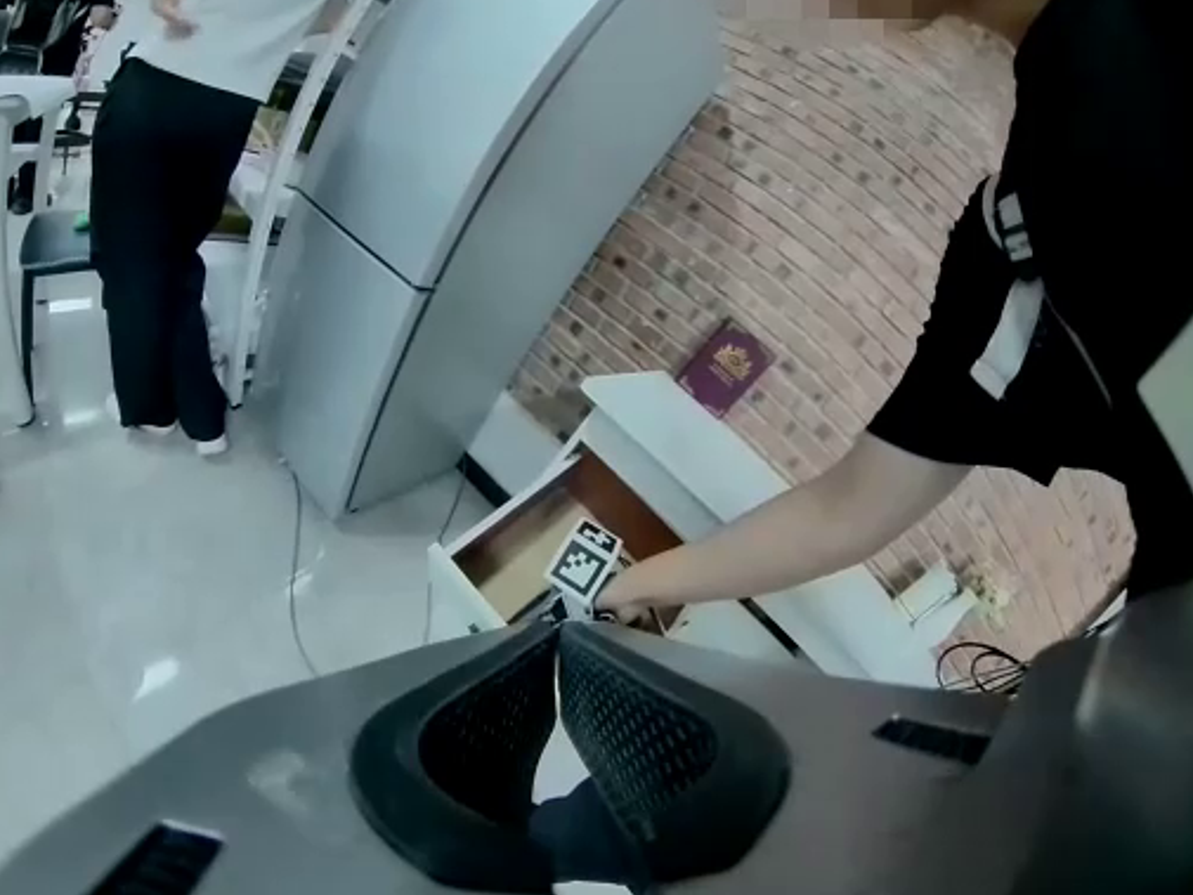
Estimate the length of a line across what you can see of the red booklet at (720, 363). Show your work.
Actual size ≈ 17.0 cm
Edges: (699, 344), (749, 389)
Size in the image = √((749 − 699)² + (389 − 344)²) = 67 px
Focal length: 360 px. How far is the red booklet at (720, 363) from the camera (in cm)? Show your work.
Depth = focal length × actual size / size in the image = 360 × 17.0 / 67 = 91.3 cm
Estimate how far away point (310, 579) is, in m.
0.738
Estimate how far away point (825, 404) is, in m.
0.789
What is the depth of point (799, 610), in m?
0.386
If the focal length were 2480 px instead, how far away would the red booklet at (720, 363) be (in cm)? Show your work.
Depth = focal length × actual size / size in the image = 2480 × 17.0 / 67 = 629.3 cm
